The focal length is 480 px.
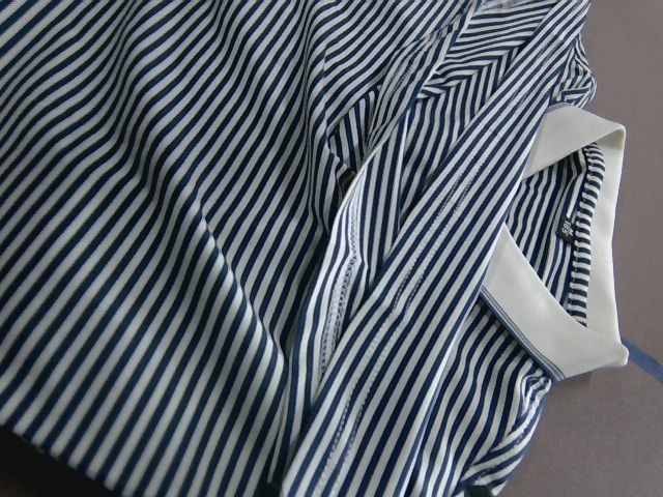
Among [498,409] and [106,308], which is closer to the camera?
[106,308]

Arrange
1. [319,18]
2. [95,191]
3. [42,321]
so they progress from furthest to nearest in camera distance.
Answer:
[319,18], [95,191], [42,321]

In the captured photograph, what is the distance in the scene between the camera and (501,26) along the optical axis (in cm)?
34.5

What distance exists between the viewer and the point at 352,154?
248 millimetres

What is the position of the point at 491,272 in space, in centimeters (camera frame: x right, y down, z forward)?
(8.3, 1.3, 25.0)

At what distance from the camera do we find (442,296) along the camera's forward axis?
0.759ft

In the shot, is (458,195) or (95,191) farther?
(458,195)

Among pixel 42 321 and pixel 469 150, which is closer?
pixel 42 321

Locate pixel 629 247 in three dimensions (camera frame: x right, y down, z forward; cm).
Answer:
(19.1, 0.1, 30.8)

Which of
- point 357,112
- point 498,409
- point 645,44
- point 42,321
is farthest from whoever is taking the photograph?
point 645,44

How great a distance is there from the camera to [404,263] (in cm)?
23.6

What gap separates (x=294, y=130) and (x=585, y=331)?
0.18 metres

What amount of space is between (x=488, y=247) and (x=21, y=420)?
0.21m

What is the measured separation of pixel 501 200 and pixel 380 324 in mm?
109

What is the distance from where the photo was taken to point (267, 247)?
214 mm

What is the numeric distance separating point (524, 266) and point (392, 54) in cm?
15.0

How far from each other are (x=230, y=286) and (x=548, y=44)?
0.30 m

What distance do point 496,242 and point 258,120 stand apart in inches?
5.52

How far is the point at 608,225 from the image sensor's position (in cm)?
29.6

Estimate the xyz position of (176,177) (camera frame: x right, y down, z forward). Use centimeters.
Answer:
(-6.8, -3.0, 20.9)

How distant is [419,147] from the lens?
272 millimetres

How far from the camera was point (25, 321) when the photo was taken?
0.17 metres

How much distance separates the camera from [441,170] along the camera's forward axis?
0.27 m
